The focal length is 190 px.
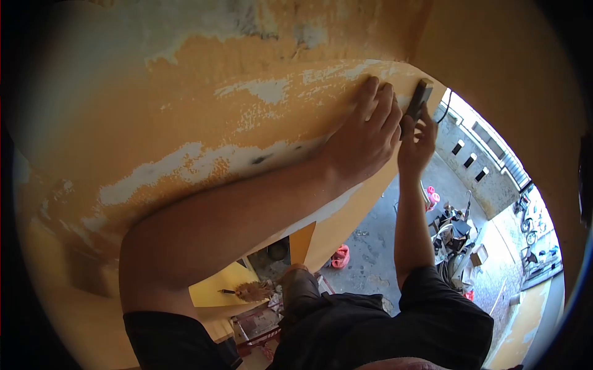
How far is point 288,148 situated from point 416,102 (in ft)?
0.79

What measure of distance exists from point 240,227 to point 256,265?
8.841 feet

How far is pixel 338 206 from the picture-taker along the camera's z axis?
468 millimetres

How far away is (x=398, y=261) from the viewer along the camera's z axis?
0.36m

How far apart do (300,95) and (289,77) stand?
2.4 cm

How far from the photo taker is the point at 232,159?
17.2 cm

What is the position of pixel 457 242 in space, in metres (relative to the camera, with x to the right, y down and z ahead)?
(2.178, 0.888, 1.915)

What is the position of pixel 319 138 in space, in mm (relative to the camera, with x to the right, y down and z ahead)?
(19, -49, 223)

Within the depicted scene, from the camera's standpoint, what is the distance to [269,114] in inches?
6.22

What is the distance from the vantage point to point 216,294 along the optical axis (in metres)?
0.60

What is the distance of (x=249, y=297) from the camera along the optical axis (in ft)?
3.09

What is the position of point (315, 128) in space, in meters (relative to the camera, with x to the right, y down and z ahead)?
(0.013, -0.057, 0.204)

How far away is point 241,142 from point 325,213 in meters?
0.34

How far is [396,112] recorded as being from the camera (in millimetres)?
200

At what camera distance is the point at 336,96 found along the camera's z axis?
18.2 centimetres

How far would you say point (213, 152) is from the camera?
0.15 m
